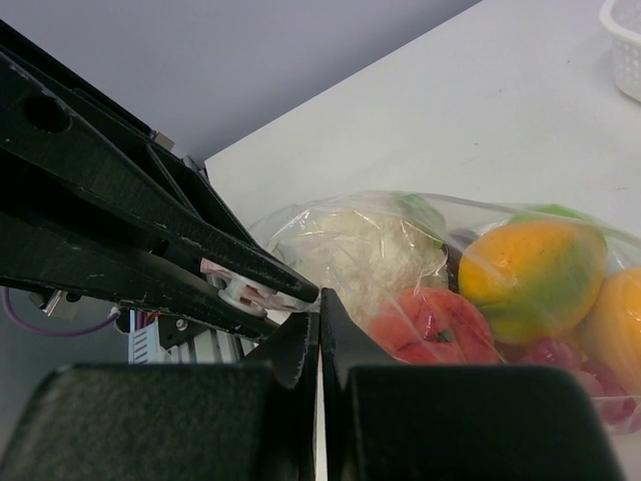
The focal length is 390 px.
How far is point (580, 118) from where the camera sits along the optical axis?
44.2 cm

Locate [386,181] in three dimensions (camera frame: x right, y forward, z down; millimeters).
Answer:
(78, 497, -80)

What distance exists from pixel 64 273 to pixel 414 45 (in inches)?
28.48

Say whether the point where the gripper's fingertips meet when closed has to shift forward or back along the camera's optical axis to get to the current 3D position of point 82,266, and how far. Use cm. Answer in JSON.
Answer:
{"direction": "back", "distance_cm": 5.1}

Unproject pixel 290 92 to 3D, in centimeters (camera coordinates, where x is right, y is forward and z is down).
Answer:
(-6.3, 72.7, -28.3)

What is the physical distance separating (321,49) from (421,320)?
63.6 centimetres

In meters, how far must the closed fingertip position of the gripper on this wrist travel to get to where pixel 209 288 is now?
0.047

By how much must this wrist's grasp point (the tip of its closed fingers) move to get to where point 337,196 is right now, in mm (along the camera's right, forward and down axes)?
(18, 364, -82)

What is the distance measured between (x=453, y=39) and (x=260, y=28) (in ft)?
1.050

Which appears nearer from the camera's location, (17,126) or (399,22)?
(17,126)

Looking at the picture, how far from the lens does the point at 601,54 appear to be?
1.621ft

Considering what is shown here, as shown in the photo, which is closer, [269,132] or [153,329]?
[153,329]

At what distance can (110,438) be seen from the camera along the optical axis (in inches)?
1.20

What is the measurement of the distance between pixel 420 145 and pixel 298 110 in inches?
10.56

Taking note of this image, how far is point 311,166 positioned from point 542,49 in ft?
1.191

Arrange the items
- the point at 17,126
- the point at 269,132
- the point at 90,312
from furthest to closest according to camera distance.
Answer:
the point at 269,132, the point at 90,312, the point at 17,126

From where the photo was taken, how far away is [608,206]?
0.364 meters

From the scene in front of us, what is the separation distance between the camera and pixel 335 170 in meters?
0.551

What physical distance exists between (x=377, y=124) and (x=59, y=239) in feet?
1.755

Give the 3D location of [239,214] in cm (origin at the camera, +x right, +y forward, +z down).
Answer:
(-12.3, 56.9, -4.3)

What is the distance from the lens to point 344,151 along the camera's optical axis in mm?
570

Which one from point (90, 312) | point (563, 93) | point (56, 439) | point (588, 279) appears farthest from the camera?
point (90, 312)

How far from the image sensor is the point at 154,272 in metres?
0.104

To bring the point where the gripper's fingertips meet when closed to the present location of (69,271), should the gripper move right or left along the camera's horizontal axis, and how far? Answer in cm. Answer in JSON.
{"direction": "left", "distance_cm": 6.2}

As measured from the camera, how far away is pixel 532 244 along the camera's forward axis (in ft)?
0.695

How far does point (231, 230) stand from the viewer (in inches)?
5.41

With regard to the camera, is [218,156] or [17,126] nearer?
[17,126]
